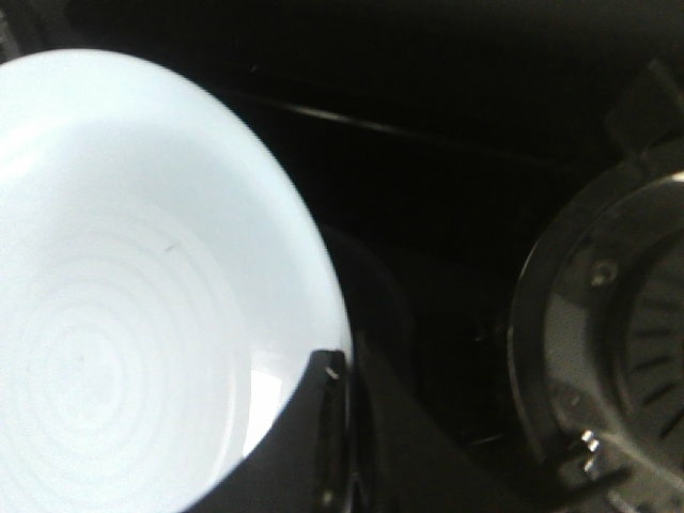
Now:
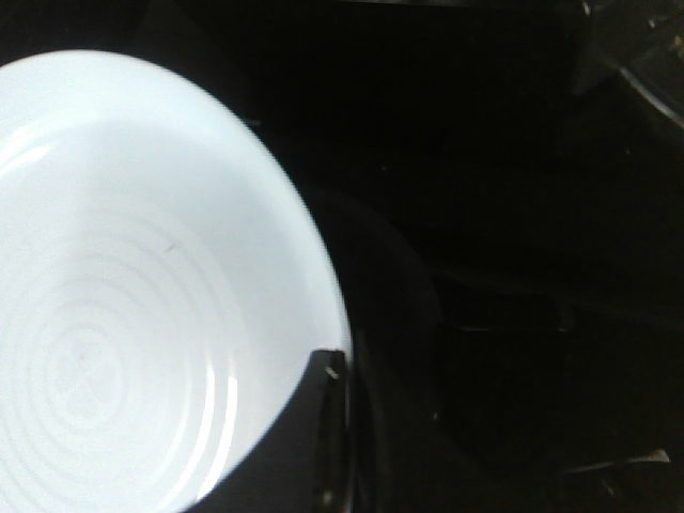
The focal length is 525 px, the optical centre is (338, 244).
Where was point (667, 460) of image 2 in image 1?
out of view
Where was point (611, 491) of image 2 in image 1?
out of view
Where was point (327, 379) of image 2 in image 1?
on the gripper
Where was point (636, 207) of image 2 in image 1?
out of view
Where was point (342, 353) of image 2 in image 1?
on the gripper
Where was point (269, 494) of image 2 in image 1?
on the gripper
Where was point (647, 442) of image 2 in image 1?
out of view
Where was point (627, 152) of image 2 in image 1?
out of view
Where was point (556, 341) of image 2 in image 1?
out of view
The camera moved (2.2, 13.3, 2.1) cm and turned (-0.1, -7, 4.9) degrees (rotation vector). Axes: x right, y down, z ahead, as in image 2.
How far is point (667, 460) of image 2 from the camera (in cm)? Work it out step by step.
Match in image 1: out of view, so can't triangulate
Depth by eye ≈ 15.7 cm
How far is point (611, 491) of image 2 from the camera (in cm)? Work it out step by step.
Match in image 1: out of view, so can't triangulate
Depth by eye ≈ 16.0 cm
